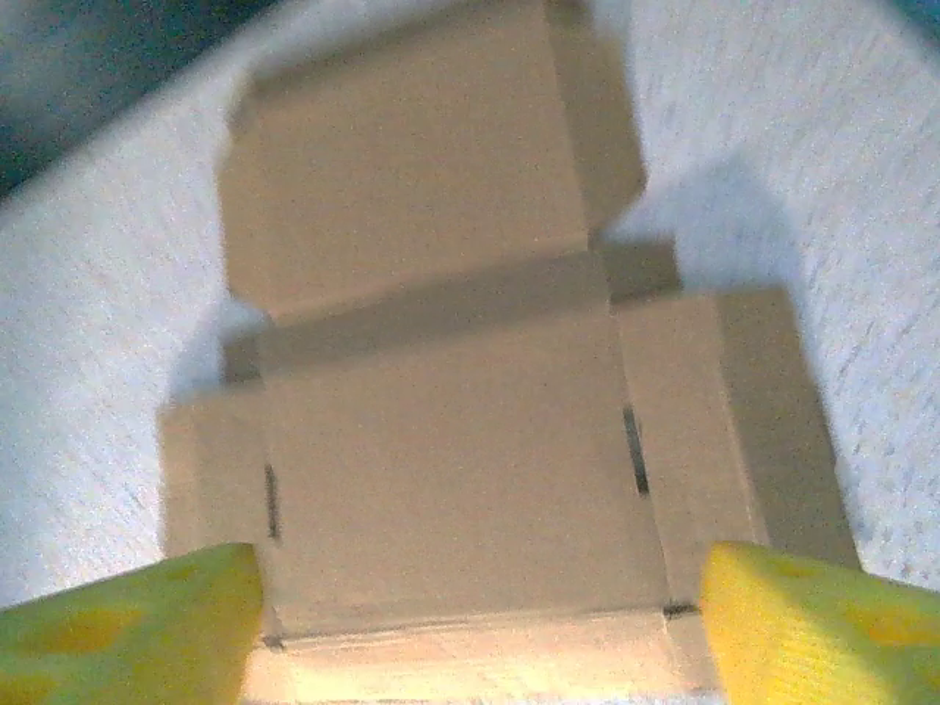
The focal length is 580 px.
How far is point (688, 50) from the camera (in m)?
0.309
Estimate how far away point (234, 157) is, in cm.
38.0
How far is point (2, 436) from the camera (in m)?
0.391
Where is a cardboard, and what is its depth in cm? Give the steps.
Pixel: (456, 143)
Edge pixels: (221, 197), (628, 102)
Span in the image = sqrt((628 - 221)**2 + (197 - 102)**2) = 418 px
True span ~ 26.1 cm
Depth = focal length * true span / span in the image = 580 * 26.1 / 418 = 36.2 cm
